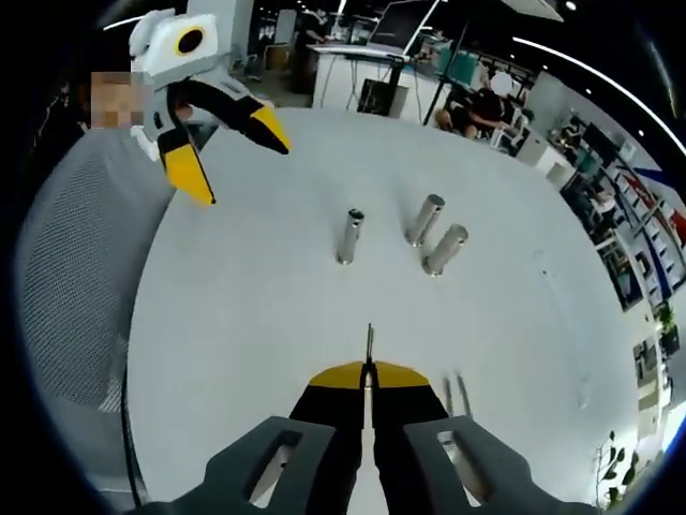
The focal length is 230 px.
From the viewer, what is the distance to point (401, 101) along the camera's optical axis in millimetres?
1617

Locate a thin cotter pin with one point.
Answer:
(370,346)

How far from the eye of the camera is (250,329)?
16.9cm

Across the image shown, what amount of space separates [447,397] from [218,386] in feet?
0.647

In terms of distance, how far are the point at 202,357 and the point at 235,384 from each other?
0.121 feet

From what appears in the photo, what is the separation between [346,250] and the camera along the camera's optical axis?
0.691 feet

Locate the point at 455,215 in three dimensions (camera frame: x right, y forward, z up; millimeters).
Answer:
(148, 316, 70)

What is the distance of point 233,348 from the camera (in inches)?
6.17

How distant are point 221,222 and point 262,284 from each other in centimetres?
9.7

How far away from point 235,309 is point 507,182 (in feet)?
2.034

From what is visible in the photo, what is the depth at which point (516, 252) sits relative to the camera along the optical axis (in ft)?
1.009

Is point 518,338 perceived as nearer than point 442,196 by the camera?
Yes

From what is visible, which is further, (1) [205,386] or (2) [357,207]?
(2) [357,207]

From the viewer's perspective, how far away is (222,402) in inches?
5.08

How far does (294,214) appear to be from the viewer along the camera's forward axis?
249mm

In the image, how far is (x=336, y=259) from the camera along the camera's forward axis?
0.227 meters

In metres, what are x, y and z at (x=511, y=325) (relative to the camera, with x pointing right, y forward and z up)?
(0.192, 0.227, -0.079)
